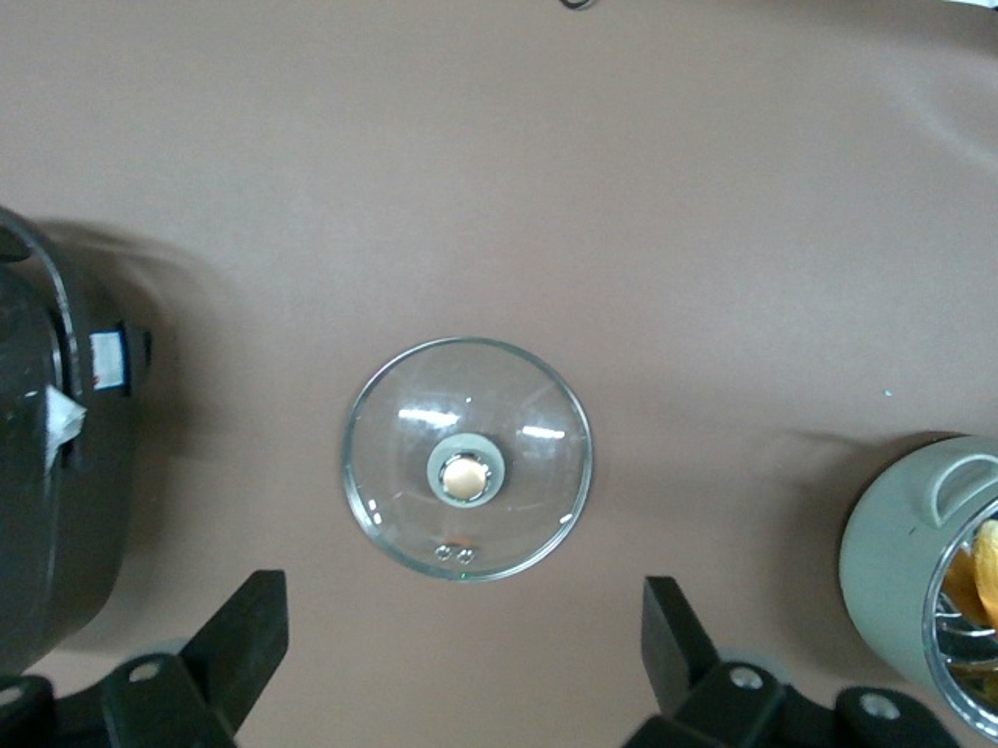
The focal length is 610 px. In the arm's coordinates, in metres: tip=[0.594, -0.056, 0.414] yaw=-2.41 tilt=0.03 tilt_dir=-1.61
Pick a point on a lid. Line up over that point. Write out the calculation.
Lid: at (470, 444)
Spot straight below the gripper: (484, 417)
Error right in the image ~ -0.014 m
Error up in the image ~ -0.024 m
Image right, in the arm's axes = (cos(yaw), sin(yaw)) = (cos(-2.41), sin(-2.41)) = (-0.744, -0.668)
Image up, in the arm's axes = (-sin(yaw), cos(yaw)) = (0.668, -0.744)
Move = error right * image right + error up * image up = -0.014 * (-0.744, -0.668) + (-0.024) * (0.668, -0.744) = (-0.006, 0.027) m
New position = tip + move = (0.594, -0.056) + (-0.006, 0.027) = (0.588, -0.029) m
Distance to move = sqrt((-0.006)**2 + 0.027**2) = 0.028 m
Already lined up (within 0.02 m)? 0.028 >= 0.02, so no
